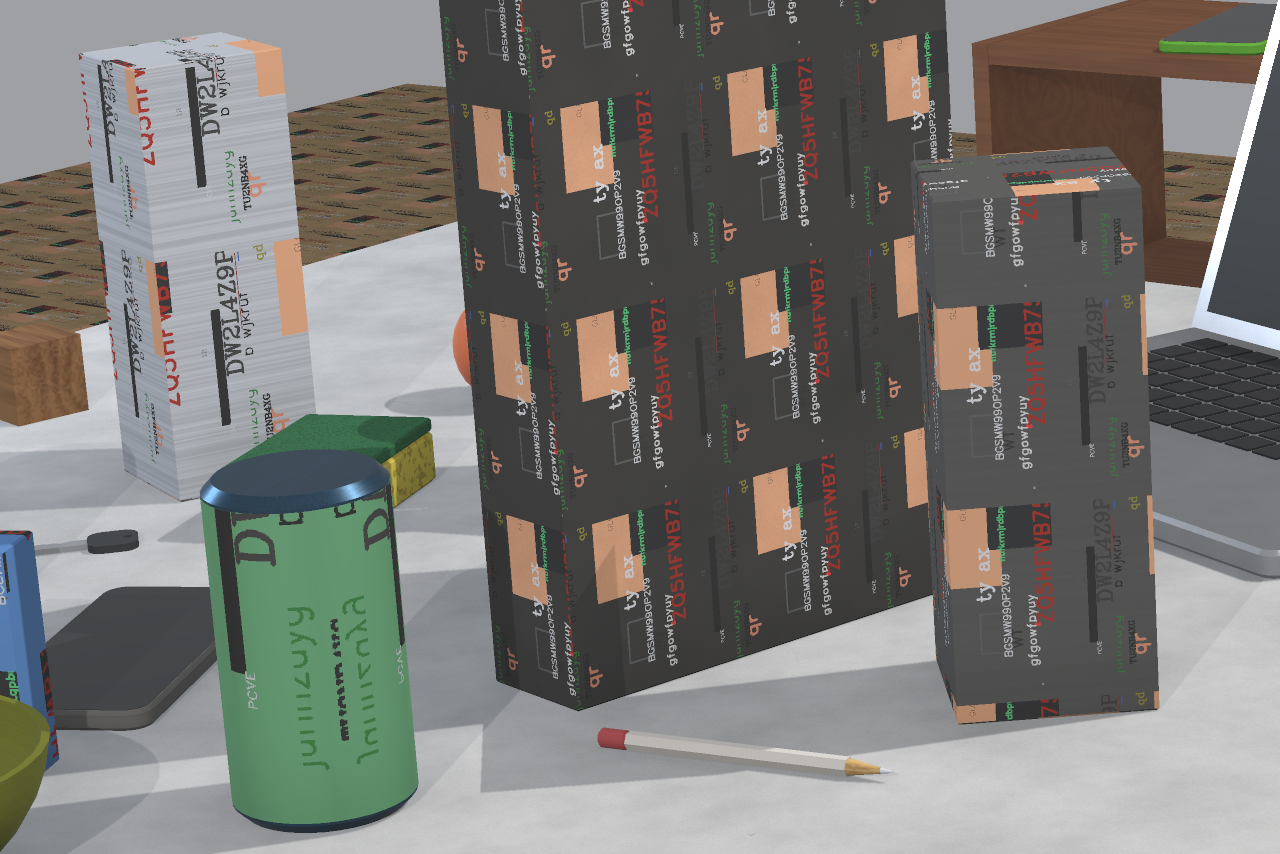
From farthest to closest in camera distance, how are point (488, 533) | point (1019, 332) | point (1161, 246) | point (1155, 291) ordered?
point (1161, 246) > point (1155, 291) > point (488, 533) > point (1019, 332)

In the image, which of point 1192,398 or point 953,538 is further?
point 1192,398

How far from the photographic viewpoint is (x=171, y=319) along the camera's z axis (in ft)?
5.468

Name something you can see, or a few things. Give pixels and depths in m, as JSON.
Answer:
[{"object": "block", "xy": [41, 374], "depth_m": 1.846}, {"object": "box", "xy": [197, 252], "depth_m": 1.666}]

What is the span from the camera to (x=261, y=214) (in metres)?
1.678

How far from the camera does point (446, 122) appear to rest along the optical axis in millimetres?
7392

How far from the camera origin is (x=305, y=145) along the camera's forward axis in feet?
23.802

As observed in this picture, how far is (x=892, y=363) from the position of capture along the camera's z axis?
4.734ft

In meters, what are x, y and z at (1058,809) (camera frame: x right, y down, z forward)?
(0.142, 0.130, 1.244)

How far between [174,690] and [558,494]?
17.9 cm

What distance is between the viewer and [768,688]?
4.538 feet

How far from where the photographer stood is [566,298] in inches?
52.61

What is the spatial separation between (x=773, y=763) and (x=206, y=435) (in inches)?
18.70

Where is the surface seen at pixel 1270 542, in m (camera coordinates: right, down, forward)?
(0.254, 0.046, 1.475)

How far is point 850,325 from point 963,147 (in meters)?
5.389

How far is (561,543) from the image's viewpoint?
1.356 m

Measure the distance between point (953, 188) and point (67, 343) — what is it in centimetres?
68.6

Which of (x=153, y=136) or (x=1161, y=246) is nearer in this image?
(x=153, y=136)
